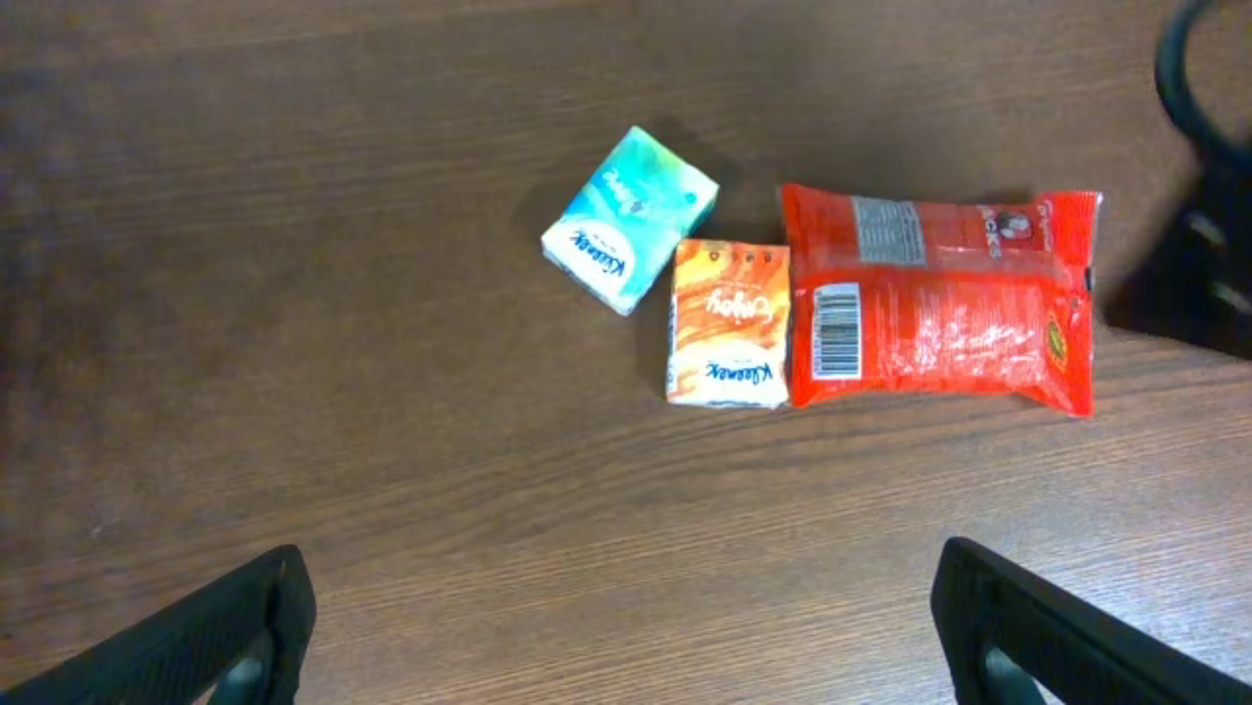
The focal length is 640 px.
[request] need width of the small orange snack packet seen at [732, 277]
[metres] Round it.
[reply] The real width of the small orange snack packet seen at [732, 277] is roughly 0.05 metres.
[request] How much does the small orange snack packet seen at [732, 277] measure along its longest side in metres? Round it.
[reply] Based on the photo, the length of the small orange snack packet seen at [732, 277] is estimated at 0.08 metres.
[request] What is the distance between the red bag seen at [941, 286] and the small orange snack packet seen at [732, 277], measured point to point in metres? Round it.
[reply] A straight line from the red bag seen at [941, 286] to the small orange snack packet seen at [732, 277] would be 0.10 metres long.
